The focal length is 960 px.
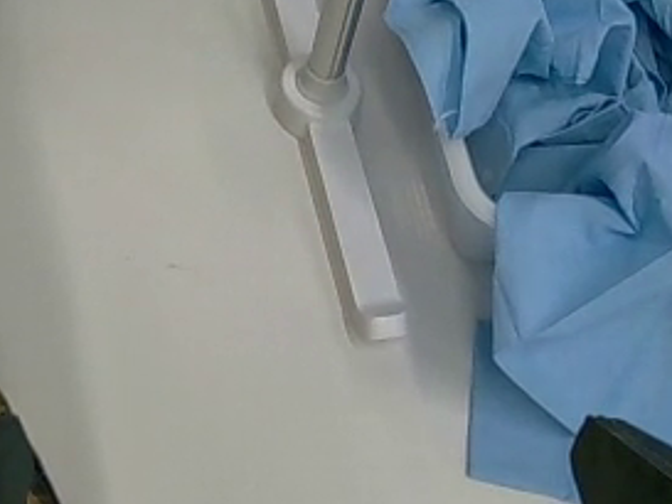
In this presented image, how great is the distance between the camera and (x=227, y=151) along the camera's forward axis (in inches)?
25.34

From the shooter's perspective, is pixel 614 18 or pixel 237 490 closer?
pixel 237 490

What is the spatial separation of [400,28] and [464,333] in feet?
0.639

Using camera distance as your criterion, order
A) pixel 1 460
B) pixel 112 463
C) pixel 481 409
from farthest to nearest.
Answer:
1. pixel 481 409
2. pixel 112 463
3. pixel 1 460

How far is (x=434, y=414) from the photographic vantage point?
577mm

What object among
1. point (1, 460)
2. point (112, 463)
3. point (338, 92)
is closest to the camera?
point (1, 460)

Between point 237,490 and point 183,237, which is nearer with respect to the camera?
point 237,490

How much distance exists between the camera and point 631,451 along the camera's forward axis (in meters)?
0.127

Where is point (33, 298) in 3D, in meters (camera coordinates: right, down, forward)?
(-0.178, 0.028, 0.561)

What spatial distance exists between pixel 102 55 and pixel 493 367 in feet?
1.106

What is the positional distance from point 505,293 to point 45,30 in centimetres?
37.2

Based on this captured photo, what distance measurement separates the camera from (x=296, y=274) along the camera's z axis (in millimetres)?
607

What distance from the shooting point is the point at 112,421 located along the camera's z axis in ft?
1.748

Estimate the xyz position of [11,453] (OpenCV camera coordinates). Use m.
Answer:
(-0.048, 0.030, 0.139)

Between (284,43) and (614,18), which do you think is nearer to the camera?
(614,18)

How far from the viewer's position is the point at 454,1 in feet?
1.743

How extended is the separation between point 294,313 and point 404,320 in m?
0.068

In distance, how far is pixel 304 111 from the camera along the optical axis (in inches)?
25.31

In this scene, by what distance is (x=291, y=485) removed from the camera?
535mm

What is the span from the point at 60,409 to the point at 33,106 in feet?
0.698

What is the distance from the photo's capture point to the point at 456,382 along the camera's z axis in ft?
1.938

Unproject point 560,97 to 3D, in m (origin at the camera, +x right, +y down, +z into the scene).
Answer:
(0.137, -0.095, 0.600)

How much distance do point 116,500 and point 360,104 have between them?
32.7cm
